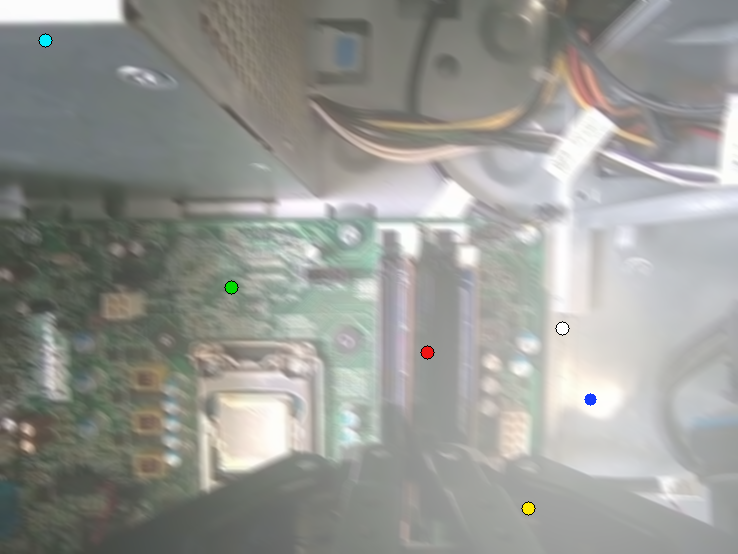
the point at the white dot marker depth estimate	0.202m
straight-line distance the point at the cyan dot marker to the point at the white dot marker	0.201m
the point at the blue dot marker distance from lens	0.207m
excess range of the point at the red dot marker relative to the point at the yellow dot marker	0.064m
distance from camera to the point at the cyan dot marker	0.047m
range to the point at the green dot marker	0.188m
